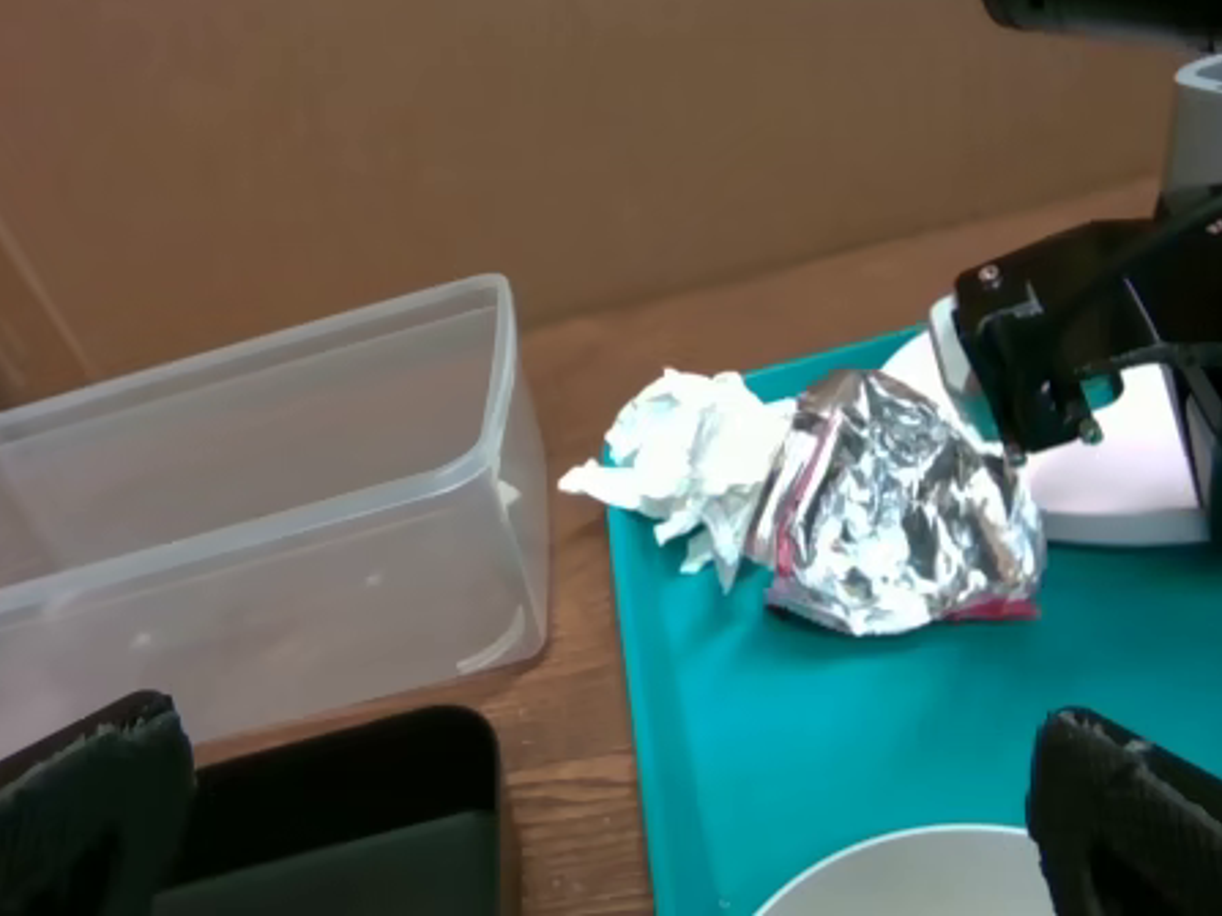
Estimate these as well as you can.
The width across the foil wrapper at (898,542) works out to 9.3 centimeters.
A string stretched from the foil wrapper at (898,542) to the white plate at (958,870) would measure 12.9 centimeters.
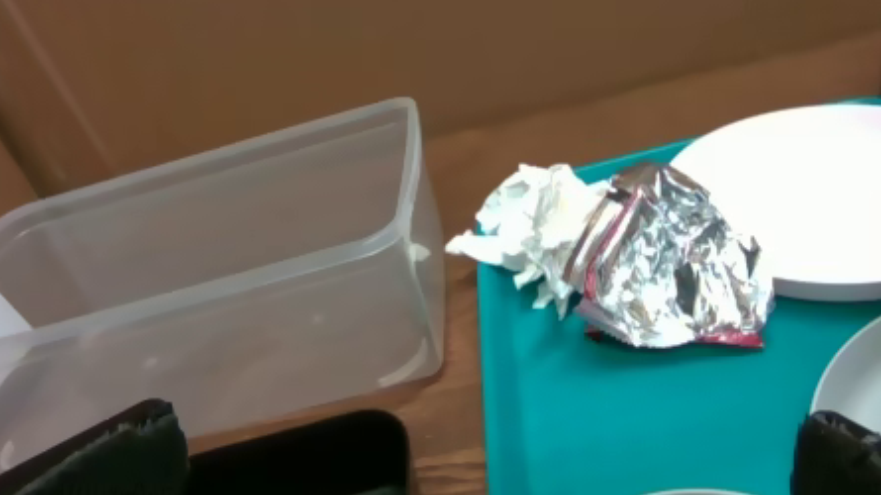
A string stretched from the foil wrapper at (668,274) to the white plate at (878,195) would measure 15.7 centimeters.
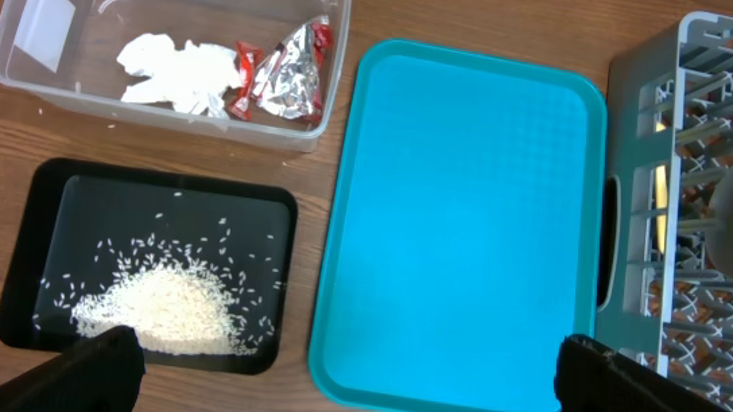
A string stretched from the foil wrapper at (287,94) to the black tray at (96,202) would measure 24.0 centimeters.
